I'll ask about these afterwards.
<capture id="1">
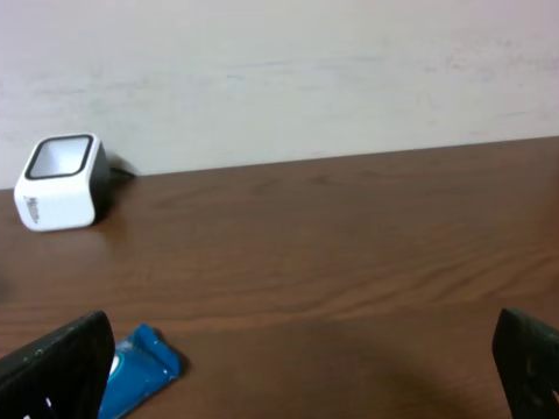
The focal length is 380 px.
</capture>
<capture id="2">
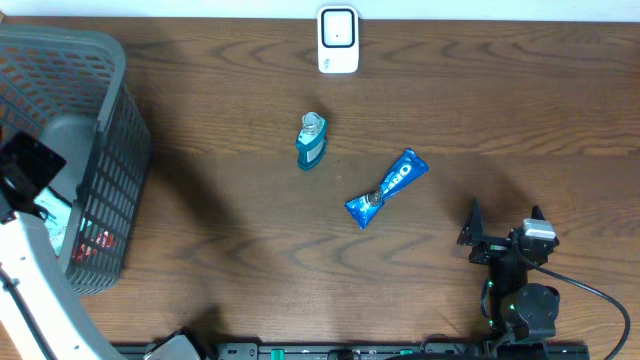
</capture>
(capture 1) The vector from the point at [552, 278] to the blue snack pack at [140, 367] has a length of 35.6 cm.
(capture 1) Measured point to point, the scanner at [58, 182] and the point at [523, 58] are 66.7 cm apart.
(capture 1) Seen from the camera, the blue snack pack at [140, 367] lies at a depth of 27.0 cm.
